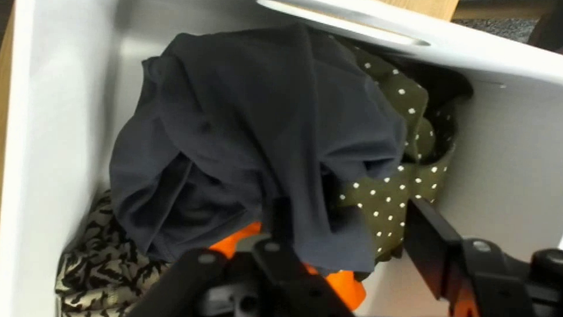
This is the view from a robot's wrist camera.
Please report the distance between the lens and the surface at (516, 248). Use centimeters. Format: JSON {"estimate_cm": 26.4}
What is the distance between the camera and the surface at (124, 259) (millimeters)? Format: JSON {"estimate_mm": 308}
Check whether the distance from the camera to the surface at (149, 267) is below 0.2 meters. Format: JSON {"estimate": false}
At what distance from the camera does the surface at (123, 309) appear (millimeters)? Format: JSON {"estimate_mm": 284}
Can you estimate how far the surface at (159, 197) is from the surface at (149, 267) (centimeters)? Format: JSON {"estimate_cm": 8.0}
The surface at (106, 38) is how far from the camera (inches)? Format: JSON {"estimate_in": 11.0}
